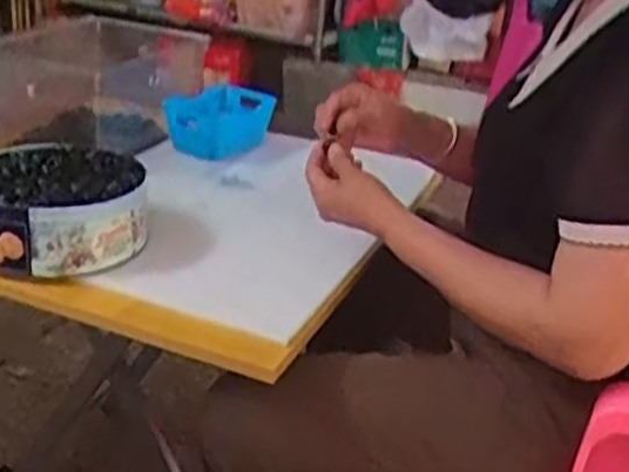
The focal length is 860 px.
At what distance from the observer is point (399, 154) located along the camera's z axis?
1.08 meters

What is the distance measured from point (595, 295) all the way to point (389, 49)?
1708 millimetres

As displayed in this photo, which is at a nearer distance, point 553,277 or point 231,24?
point 553,277

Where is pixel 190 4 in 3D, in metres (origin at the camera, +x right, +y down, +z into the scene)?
(-0.354, -0.663, 2.457)

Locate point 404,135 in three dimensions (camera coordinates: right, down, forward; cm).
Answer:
(10.7, -12.0, 102.7)

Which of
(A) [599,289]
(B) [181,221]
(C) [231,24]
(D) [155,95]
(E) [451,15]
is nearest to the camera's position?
(A) [599,289]

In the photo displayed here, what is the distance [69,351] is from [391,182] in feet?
2.17

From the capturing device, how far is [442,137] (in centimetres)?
95.9

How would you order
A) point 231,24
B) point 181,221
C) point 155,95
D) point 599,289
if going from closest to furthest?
point 599,289, point 181,221, point 155,95, point 231,24

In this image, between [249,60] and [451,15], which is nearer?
[451,15]

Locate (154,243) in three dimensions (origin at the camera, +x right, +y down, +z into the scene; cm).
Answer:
(-21.0, 1.0, 112.8)

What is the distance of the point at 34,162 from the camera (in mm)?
901

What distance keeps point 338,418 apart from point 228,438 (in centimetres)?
10.4

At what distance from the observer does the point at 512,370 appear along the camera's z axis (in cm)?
78.1

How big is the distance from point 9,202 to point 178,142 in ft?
1.07

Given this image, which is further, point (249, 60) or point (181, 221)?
point (249, 60)

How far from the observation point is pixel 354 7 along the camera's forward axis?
2.26 metres

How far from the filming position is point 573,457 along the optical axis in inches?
30.71

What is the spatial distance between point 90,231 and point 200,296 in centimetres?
32.9

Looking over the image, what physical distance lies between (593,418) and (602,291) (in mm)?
111

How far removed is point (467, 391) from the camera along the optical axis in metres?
0.80

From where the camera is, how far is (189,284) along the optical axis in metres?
1.13

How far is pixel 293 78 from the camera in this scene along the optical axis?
239.6cm
